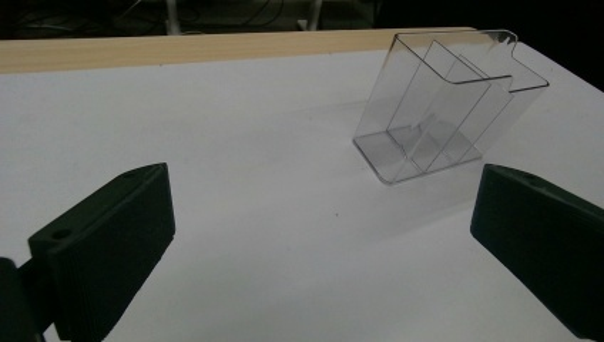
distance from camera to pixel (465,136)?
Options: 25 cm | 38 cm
25 cm
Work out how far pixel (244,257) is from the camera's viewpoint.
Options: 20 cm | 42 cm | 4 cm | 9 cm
20 cm
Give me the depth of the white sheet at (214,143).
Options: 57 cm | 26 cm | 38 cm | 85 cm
26 cm
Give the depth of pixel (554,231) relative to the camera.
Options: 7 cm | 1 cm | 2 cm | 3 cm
7 cm
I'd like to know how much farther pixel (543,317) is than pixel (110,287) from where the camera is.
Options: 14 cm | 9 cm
14 cm
